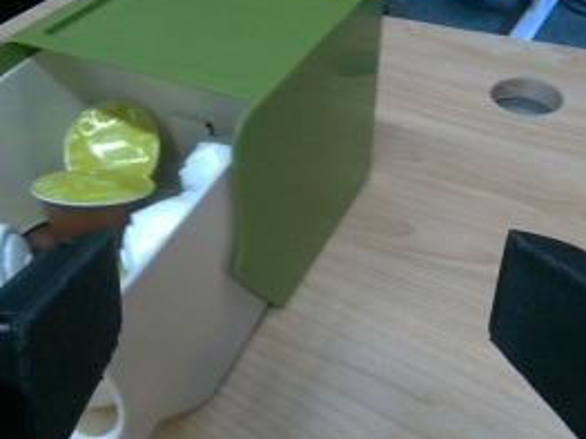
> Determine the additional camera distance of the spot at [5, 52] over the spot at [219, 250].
3.6 centimetres
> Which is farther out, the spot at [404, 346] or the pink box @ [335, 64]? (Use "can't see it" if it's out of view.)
can't see it
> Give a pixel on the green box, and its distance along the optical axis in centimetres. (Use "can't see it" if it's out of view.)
[255, 34], 21.0 centimetres
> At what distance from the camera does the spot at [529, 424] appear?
21.4 centimetres
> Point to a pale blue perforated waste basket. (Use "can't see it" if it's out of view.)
can't see it
